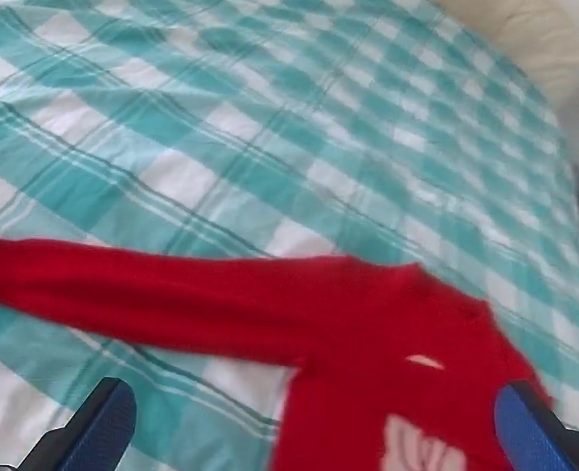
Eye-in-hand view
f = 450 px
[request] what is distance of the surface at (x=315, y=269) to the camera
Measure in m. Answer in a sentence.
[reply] It's roughly 0.529 meters from the lens.
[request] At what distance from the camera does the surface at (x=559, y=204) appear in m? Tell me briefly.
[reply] 1.164 meters, roughly.
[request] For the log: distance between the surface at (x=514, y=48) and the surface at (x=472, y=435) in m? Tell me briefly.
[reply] About 1.505 meters apart.
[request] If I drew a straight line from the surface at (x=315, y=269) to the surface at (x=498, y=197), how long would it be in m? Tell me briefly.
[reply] Close to 0.672 meters.
